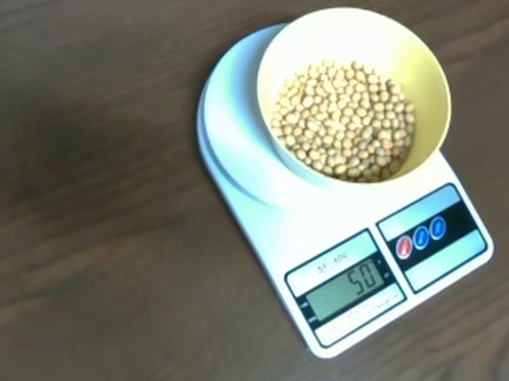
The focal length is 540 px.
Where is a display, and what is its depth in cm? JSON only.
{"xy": [358, 282], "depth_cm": 36.1}
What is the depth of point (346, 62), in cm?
37.0
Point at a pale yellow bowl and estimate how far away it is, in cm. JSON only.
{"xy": [343, 35], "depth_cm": 35.6}
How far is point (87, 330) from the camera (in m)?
0.344
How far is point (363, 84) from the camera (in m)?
0.369
